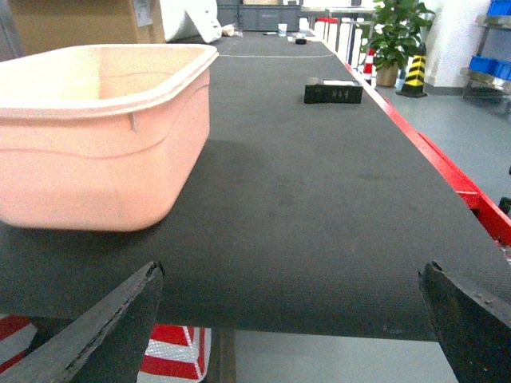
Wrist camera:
Query: how long is the small black case at (x=333, y=92)
(Unit: centimetres) A rough figure will do.
Result: 14 centimeters
Query: Depth check: which is nearer the camera, the small black case at (x=333, y=92) or the box at (x=96, y=136)?
Result: the box
